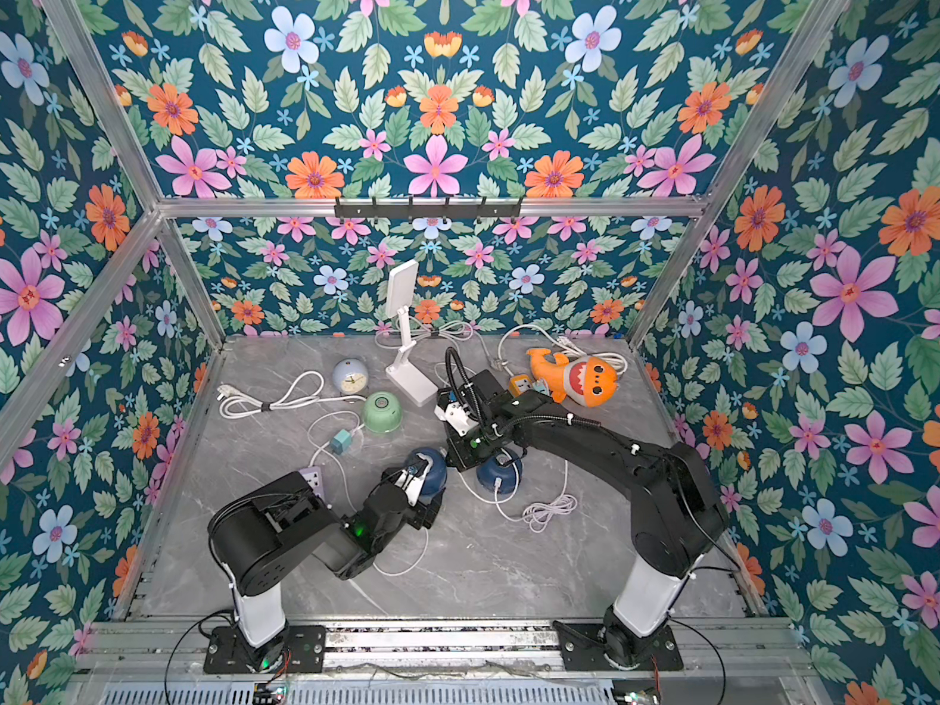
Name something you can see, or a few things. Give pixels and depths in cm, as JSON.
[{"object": "white power strip cord", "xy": [566, 345], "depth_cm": 117.9}, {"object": "white folding desk lamp", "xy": [401, 281], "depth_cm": 86.7}, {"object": "white purple strip cord", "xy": [306, 389], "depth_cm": 111.6}, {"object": "round blue alarm clock", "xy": [350, 376], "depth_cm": 104.2}, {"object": "green cordless meat grinder", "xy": [382, 411], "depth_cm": 94.5}]
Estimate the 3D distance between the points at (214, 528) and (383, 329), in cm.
82.3
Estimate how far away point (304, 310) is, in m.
1.199
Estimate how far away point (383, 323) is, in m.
1.221
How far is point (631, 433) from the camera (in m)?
1.044
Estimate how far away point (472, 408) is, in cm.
75.0
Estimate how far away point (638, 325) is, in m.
1.210
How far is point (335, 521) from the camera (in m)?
0.520
